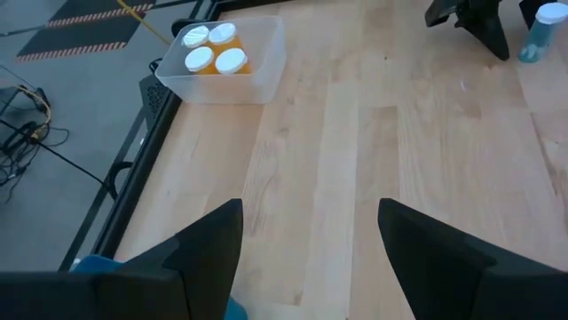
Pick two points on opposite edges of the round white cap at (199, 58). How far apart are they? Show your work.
Actual span ≈ 4.5 cm
Edge pixels: (187, 68), (210, 49)
Span in the image = √((210 − 187)² + (68 − 49)²) = 30 px
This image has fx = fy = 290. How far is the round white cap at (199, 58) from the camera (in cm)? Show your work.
Depth = focal length × actual span ÷ span in the image = 290 × 4.5 ÷ 30 = 43.5 cm
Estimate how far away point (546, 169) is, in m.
0.284
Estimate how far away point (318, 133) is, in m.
0.381
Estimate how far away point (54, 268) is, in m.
1.437
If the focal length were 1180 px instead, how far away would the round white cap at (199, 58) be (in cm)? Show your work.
Depth = focal length × actual span ÷ span in the image = 1180 × 4.5 ÷ 30 = 177.0 cm
